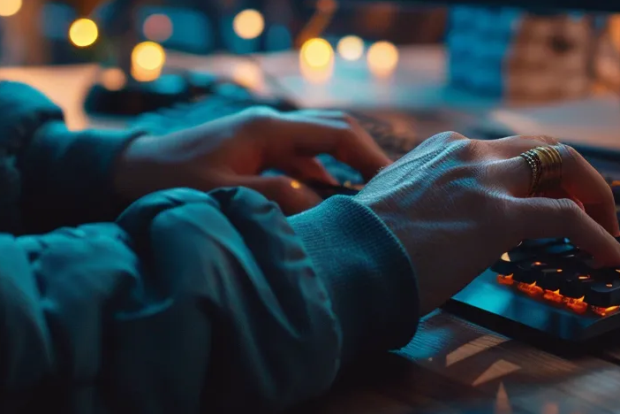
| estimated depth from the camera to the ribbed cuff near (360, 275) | 67.3 centimetres. |
